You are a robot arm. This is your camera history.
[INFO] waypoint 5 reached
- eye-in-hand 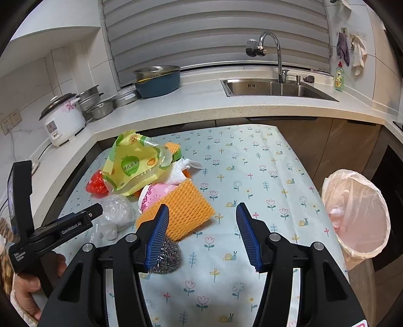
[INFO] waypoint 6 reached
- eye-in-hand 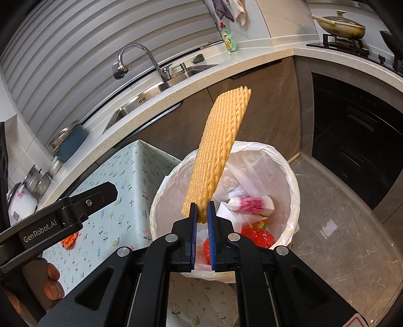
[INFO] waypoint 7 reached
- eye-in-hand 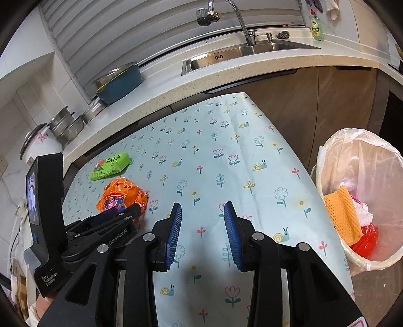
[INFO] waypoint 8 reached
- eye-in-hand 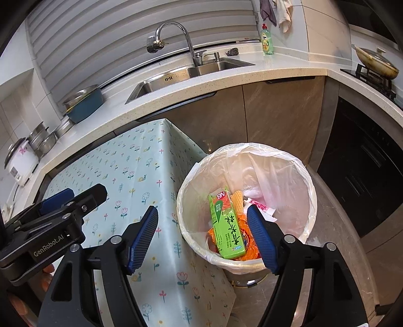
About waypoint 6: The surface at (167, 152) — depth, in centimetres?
60.5 cm
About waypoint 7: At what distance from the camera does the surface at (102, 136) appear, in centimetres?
43.7 cm
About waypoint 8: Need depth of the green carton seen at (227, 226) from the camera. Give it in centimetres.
28.3 cm
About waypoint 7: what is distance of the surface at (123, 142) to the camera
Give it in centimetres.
43.1 cm
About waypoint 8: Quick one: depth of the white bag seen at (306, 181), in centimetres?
23.6 cm
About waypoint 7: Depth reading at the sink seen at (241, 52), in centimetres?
66.6 cm
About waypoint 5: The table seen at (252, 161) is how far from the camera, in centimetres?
35.4 cm
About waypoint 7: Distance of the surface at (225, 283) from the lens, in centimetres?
12.3 cm
